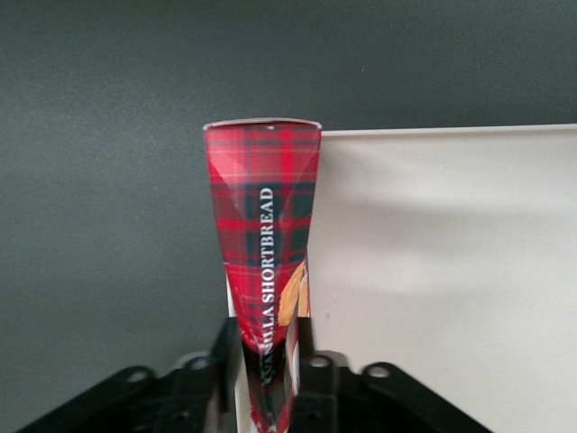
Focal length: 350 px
<question>Compare the depth of the tray near (450,262) and the red cookie box near (264,262); which is closer to the camera?</question>
<answer>The red cookie box.</answer>
<question>Would you say point (55,383) is behind point (300,339), depth-wise, from the camera's view? (Y/N)</question>
<answer>Y.</answer>
<question>How far away from the viewer does point (240,258) sit?</question>
<answer>Roughly 13.0cm.</answer>
